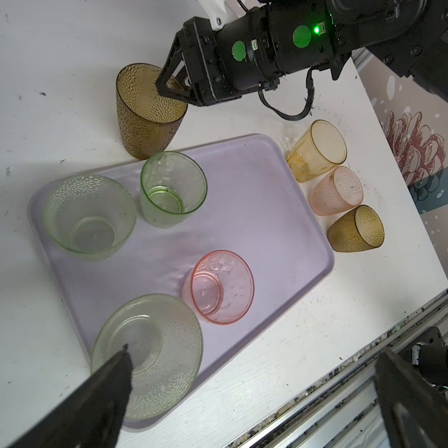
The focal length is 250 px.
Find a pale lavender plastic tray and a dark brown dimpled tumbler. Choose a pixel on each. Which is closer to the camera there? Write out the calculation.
Pale lavender plastic tray: at (255, 218), depth ≈ 41.6 cm
Dark brown dimpled tumbler: at (148, 105), depth ≈ 34.4 cm
Compare the depths: 34.4 < 41.6
Answer: dark brown dimpled tumbler
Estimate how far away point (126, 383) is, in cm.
9.0
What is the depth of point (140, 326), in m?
0.20
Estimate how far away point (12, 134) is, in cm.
29.1
